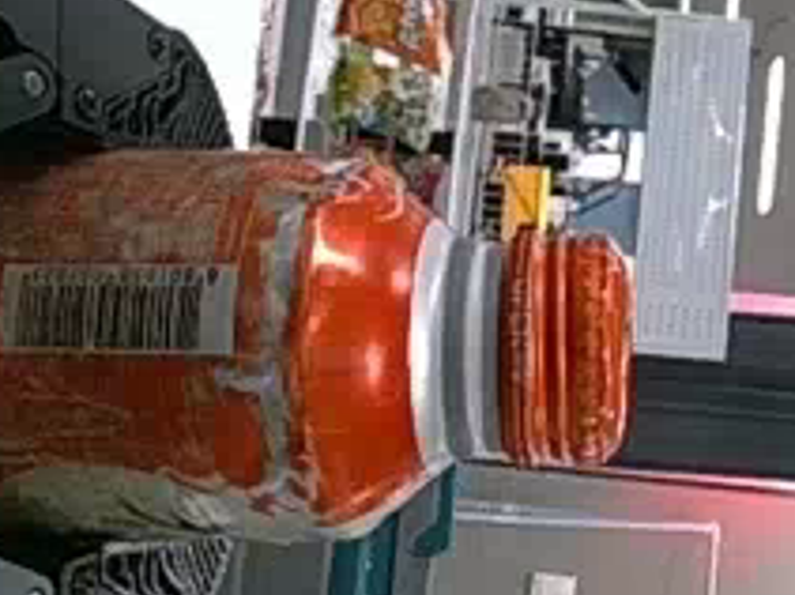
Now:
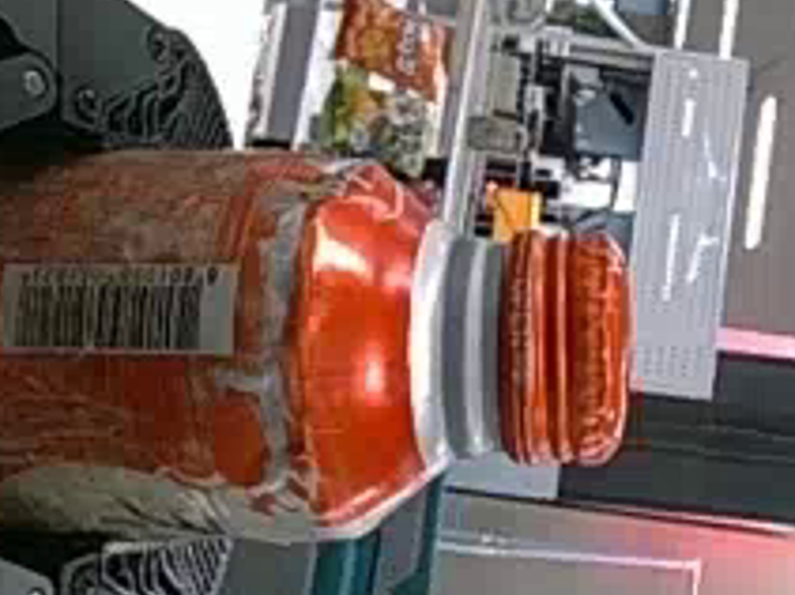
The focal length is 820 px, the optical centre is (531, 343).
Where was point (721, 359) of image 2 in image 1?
[734, 321]
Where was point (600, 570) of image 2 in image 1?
[621, 535]
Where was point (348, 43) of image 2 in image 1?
[350, 19]
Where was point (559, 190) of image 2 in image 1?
[568, 163]
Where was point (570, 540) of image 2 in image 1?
[587, 506]
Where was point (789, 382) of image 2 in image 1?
out of view
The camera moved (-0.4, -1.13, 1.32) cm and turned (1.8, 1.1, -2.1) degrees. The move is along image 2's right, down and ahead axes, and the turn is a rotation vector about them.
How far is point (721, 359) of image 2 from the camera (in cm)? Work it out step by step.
Same point in image 1: (734, 321)
Lens distortion: small
Without the rotation = (734, 321) rotated by (-1.8, -1.1, 2.1) degrees = (718, 354)
Shift in y = 354 - 359 = -5 px, too small to triangulate
Depth ≈ 169.7 cm
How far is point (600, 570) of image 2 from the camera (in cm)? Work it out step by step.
Same point in image 1: (621, 535)
Lens distortion: small
Without the rotation = (621, 535) rotated by (-1.8, -1.1, 2.1) degrees = (598, 565)
Shift in y = 565 - 570 = -5 px, too small to triangulate
Depth ≈ 230.8 cm
